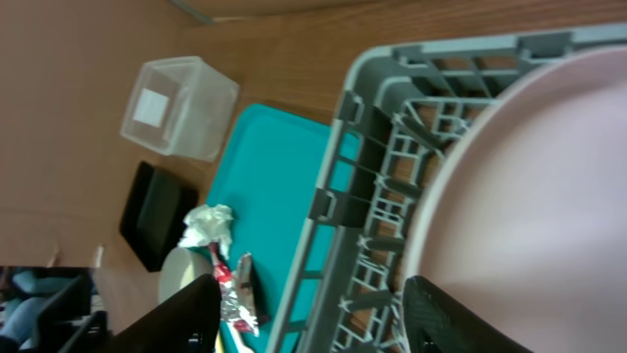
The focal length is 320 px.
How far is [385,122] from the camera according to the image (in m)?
0.339

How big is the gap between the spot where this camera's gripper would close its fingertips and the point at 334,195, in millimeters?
211

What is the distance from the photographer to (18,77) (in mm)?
739

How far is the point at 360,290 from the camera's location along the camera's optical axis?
347 mm

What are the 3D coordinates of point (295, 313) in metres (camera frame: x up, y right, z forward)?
(-0.176, -0.019, 0.404)

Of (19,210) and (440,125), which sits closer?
(440,125)

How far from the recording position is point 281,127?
20.03 inches

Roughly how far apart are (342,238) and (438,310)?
0.251m

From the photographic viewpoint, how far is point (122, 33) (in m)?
0.853

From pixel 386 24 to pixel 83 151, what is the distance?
0.862 m

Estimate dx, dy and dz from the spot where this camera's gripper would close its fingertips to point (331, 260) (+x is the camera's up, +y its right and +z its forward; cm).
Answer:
(-5.1, 2.1, 22.5)

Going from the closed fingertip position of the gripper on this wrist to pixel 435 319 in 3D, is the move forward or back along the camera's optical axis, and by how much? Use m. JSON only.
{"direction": "back", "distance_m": 0.023}

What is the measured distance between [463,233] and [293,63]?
475 millimetres

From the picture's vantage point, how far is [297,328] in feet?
1.000

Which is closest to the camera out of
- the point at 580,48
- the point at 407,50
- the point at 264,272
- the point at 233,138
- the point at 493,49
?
the point at 580,48

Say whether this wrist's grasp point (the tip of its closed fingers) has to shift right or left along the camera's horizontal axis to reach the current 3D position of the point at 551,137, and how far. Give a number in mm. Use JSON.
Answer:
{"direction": "right", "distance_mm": 95}

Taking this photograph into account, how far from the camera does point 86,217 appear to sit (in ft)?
3.006

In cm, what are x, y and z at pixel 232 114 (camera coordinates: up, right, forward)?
(12.0, -15.4, 62.6)

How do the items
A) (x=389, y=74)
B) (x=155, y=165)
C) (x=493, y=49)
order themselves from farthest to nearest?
1. (x=155, y=165)
2. (x=389, y=74)
3. (x=493, y=49)

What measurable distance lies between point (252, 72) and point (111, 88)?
1.658 feet

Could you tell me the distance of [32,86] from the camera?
76.1 cm

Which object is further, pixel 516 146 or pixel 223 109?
pixel 223 109

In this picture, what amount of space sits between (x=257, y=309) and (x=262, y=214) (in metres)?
0.136

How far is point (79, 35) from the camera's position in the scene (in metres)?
0.792

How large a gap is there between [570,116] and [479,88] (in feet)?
0.591

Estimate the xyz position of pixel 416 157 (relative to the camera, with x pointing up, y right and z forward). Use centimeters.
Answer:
(1.8, 10.9, 32.5)

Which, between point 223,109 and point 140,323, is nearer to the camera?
point 140,323
